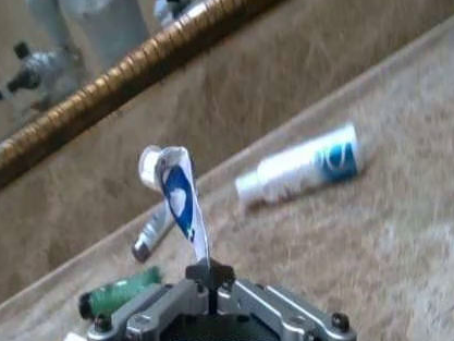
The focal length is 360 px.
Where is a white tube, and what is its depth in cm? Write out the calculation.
Position in the image: (329, 158)
Endpoints: (239, 196), (358, 147)
Size in pixels = √((358 − 239)² + (196 − 147)²) = 129 px
Physical size ≈ 13.6 cm
Depth = focal length × physical size ÷ size in pixels = 360 × 13.6 ÷ 129 = 38.0 cm
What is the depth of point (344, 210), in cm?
35.2
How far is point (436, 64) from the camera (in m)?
0.45
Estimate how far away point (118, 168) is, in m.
0.55
